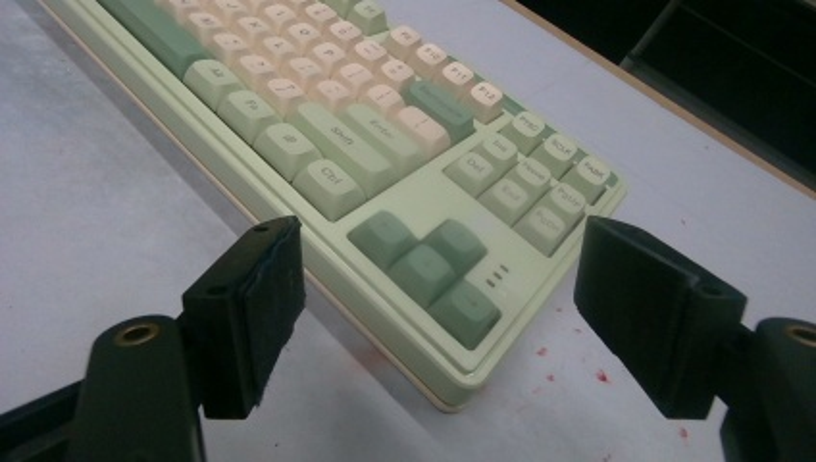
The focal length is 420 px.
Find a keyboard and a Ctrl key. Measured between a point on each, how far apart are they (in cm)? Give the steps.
Keyboard: at (347, 128), depth ≈ 17.4 cm
Ctrl key: at (324, 183), depth ≈ 15.1 cm
Difference in the image plane ≈ 2.6 cm
Depth difference = 17.4 − 15.1 = 2.3 cm
Total distance = √(difference in the image plane² + depth difference²) = √(2.6² + 2.3²) = 3.5 cm
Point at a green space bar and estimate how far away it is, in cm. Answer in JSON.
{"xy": [156, 31], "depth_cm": 17.8}
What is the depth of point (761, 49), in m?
1.235
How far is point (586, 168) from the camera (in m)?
0.195
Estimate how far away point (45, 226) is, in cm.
13.8
